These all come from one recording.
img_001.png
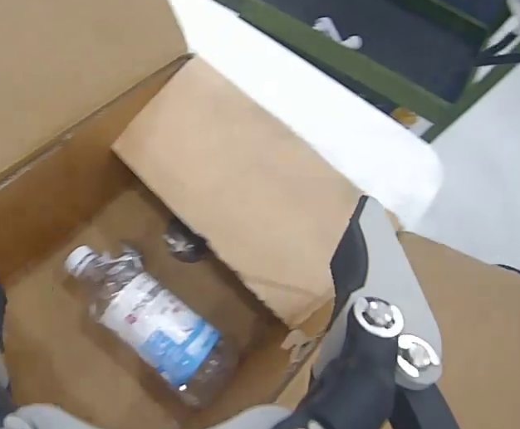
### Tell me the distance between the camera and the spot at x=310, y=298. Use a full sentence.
The range from the camera to the spot at x=310, y=298 is 0.327 meters.

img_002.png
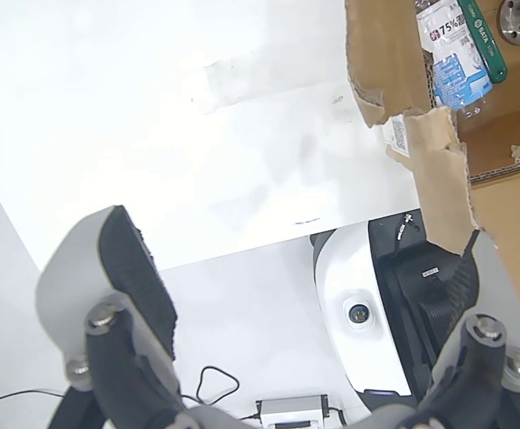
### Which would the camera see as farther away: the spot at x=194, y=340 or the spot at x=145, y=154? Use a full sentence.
Given the spot at x=194, y=340 and the spot at x=145, y=154, the farther one from the lens is the spot at x=194, y=340.

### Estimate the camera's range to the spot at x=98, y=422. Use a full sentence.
The depth of the spot at x=98, y=422 is 0.084 meters.

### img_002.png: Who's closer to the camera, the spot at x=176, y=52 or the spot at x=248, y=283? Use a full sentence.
Looking at the spot at x=176, y=52 and the spot at x=248, y=283, what sits nearer the lens is the spot at x=176, y=52.

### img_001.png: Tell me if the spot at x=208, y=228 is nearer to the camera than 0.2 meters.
no

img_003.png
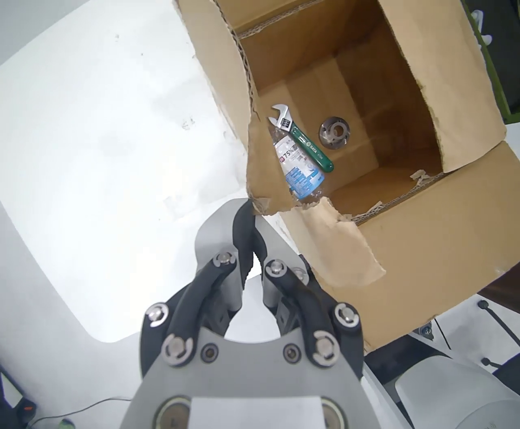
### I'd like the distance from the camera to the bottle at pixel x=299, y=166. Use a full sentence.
From the viewpoint of this photo, the bottle at pixel x=299, y=166 is 0.296 meters away.

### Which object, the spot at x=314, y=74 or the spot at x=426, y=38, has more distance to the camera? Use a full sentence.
Of the spot at x=314, y=74 and the spot at x=426, y=38, the one farther from the camera is the spot at x=314, y=74.

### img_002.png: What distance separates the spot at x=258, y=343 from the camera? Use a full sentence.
The camera sees the spot at x=258, y=343 at a depth of 1.239 meters.

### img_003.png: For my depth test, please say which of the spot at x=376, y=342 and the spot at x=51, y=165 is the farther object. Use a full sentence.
Of the spot at x=376, y=342 and the spot at x=51, y=165, the more distant from the viewpoint is the spot at x=51, y=165.

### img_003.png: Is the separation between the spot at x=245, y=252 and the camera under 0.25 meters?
yes

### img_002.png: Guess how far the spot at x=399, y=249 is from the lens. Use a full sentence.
The distance from the camera to the spot at x=399, y=249 is 0.793 meters.

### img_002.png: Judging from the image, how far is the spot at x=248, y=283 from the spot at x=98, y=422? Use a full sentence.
The actual distance between the spot at x=248, y=283 and the spot at x=98, y=422 is close to 1.099 meters.

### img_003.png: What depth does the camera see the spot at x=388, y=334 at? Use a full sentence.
The camera's distance to the spot at x=388, y=334 comes out to 0.191 meters.

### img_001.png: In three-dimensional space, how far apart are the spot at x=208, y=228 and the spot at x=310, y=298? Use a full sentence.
A string stretched from the spot at x=208, y=228 to the spot at x=310, y=298 would measure 0.095 meters.

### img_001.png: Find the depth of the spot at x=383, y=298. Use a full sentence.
The photo places the spot at x=383, y=298 at a depth of 0.100 meters.

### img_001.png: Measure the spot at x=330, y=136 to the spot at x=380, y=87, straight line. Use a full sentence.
From the spot at x=330, y=136 to the spot at x=380, y=87 it is 0.421 meters.

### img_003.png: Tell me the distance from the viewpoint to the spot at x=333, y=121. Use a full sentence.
The range from the camera to the spot at x=333, y=121 is 0.342 meters.

